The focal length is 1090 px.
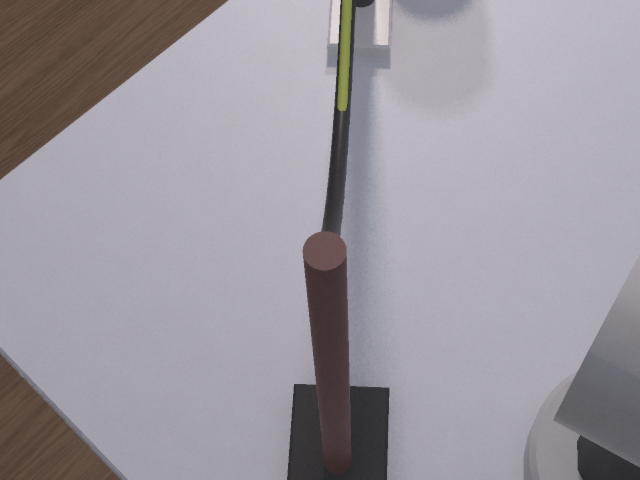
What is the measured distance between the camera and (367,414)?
727mm

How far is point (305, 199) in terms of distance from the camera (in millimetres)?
823

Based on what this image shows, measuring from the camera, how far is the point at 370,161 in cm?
83.6

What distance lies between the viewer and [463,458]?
2.382 feet

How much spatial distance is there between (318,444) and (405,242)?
170 millimetres

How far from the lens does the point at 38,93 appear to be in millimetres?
1727

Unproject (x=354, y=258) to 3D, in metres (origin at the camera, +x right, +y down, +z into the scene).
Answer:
(0.025, 0.014, 0.798)

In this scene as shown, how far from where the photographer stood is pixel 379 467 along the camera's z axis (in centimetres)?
71.0

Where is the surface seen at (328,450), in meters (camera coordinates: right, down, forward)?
(0.005, 0.129, 0.668)

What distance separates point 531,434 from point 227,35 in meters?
0.412

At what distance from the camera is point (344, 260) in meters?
0.447

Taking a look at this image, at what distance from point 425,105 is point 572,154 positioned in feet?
0.395

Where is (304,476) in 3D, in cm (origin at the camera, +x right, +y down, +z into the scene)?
(-1.0, 15.4, 70.9)

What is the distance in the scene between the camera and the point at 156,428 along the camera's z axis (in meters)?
0.743

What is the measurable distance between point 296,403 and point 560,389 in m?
0.175

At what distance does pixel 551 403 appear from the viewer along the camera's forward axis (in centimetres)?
70.5
